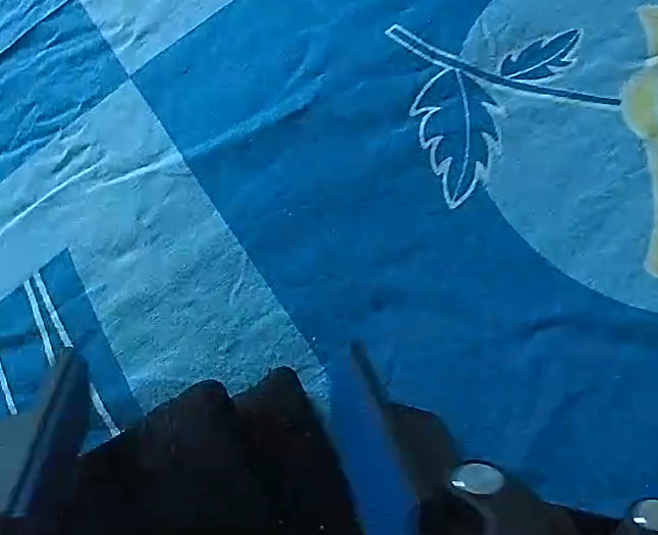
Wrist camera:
How much distance separates the camera from the point at (x=571, y=10)? I need it in cm. 15.5
Tell me the distance between the camera and the point at (x=554, y=300). I need it in cm. 12.7
which of the point at (x=2, y=498) and the point at (x=407, y=287) does the camera see from farther away point at (x=407, y=287)
